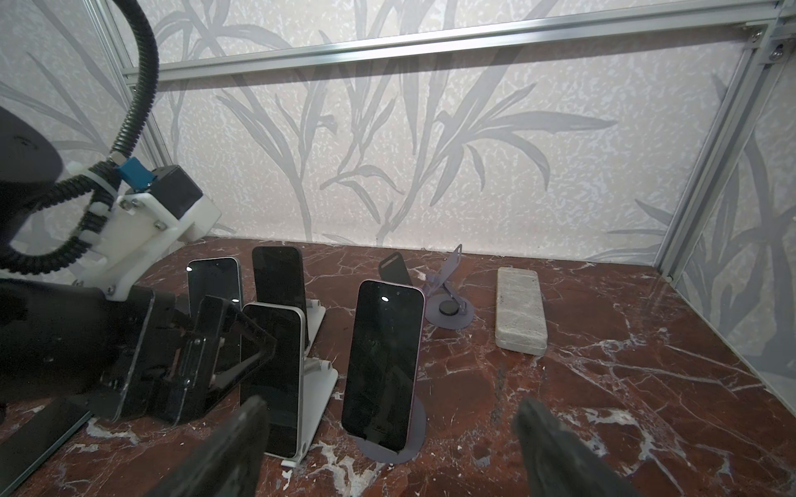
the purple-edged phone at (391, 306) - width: 2.7 inches
